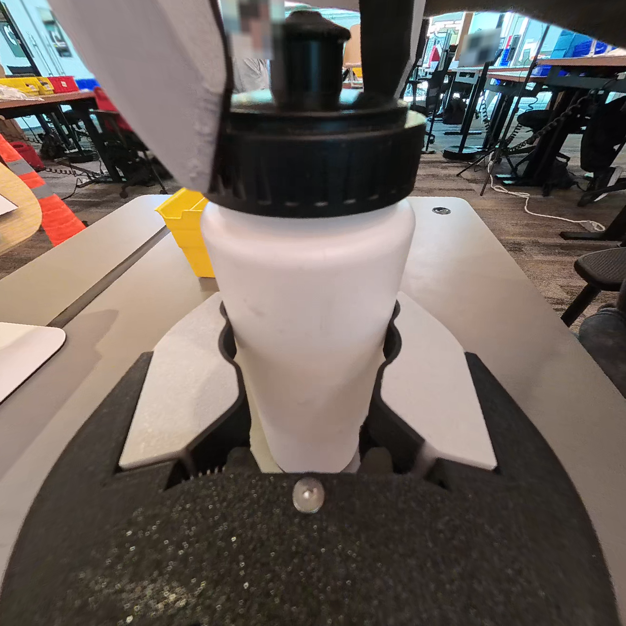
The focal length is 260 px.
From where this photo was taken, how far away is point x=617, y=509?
Roughly 171 millimeters from the viewpoint.

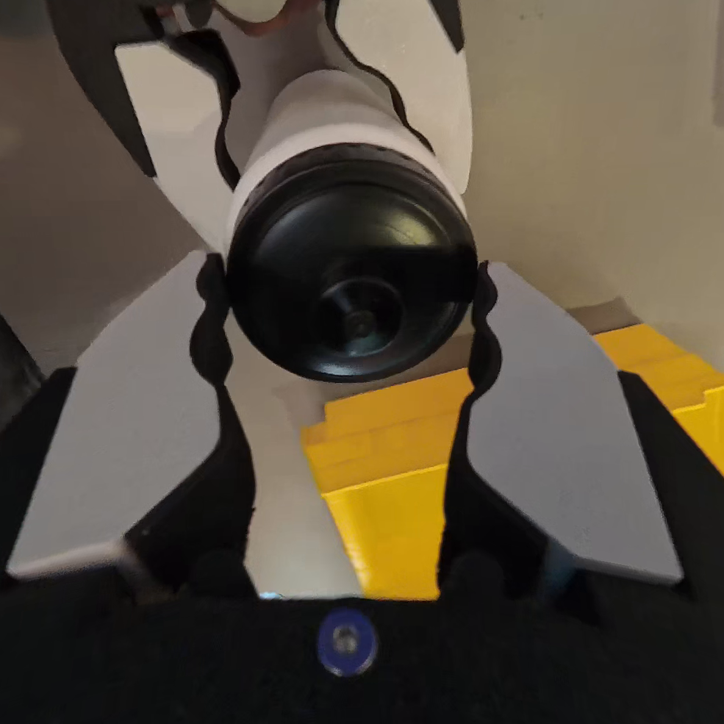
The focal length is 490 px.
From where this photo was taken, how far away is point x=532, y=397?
Roughly 85 millimeters from the viewpoint.

